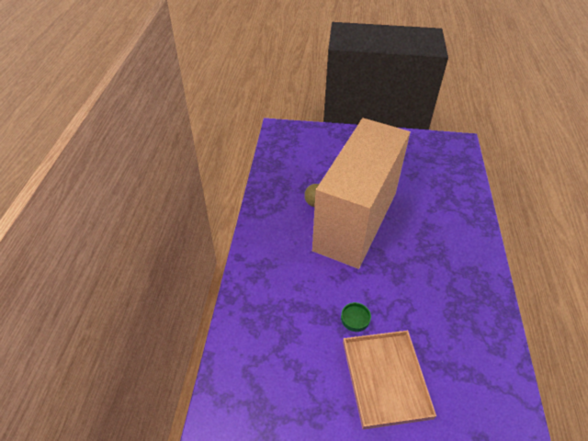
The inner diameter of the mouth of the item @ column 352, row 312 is 53 mm.
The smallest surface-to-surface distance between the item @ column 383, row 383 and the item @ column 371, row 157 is 163 mm.
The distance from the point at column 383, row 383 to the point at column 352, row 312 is 150 mm.
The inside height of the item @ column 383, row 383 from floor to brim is 13 mm.
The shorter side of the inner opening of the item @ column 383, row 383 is 119 mm.
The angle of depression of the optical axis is 48°.
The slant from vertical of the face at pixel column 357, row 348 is 90°.
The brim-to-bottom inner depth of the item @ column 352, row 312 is 11 mm.
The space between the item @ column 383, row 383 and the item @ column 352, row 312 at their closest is 17 mm.
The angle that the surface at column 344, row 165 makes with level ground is 0°.
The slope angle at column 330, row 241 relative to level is 90°.
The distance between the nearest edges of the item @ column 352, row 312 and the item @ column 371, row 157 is 93 mm.
